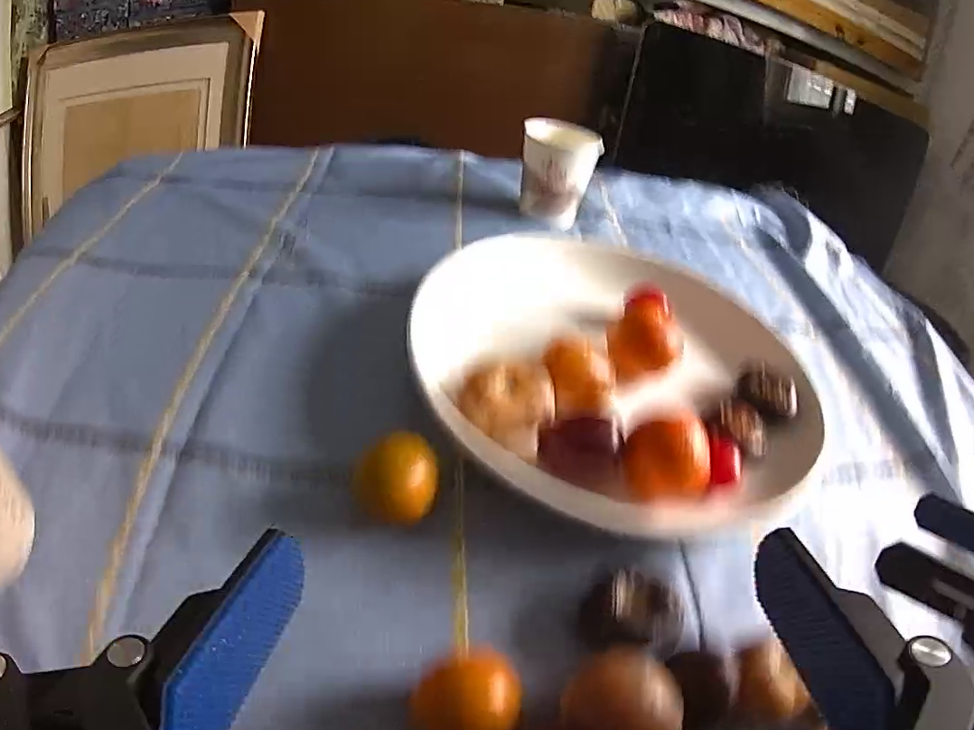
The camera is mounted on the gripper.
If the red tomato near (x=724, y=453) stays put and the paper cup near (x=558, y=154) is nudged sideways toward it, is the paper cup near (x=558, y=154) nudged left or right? Right
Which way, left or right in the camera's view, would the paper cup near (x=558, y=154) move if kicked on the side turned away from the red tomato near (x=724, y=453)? Right
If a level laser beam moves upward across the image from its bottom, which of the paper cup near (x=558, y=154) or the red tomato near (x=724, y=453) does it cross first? The red tomato
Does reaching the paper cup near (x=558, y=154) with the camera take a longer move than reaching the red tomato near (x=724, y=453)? Yes
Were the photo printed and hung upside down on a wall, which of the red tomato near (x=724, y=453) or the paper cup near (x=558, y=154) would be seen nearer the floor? The paper cup
